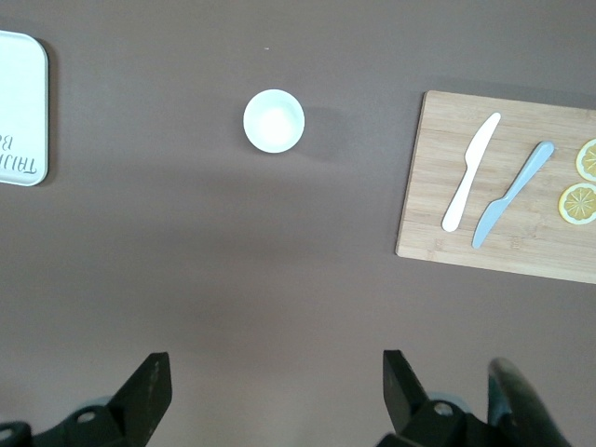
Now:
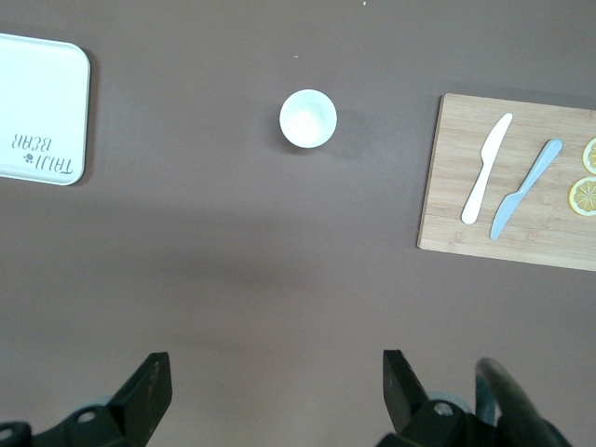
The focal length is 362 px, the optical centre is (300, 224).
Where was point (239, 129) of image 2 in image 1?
[207, 128]
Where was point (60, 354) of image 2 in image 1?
[35, 354]
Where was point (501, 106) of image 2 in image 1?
[489, 105]
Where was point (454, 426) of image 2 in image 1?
on the gripper
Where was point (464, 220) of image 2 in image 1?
[444, 227]
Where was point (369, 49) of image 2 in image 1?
[346, 41]
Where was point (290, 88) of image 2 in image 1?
[260, 83]
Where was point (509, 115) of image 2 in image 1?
[498, 115]
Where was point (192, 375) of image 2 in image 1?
hidden
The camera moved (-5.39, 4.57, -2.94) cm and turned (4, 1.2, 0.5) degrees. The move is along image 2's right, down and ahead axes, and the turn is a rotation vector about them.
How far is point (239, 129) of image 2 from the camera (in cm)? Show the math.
In image 1: (207, 128)
Lens distortion: small
Corrected for the turn = (207, 128) rotated by (-4, -1.2, -0.5) degrees = (200, 155)
Parallax in x = 200 - 239 = -39 px
Pixels from centre = 200 - 300 = -100 px
Depth = (focal length × move right - pixels from centre × move ahead) / parallax = (362 × (-5.39) - (-100) × (-2.94)) / (-39) = (-1951.18 - 294) / (-39) = -2245.18 / (-39) = 57.6 cm
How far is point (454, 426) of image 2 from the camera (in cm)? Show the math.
In image 1: it moves with the camera, so can't triangulate
Depth ≈ 9.7 cm
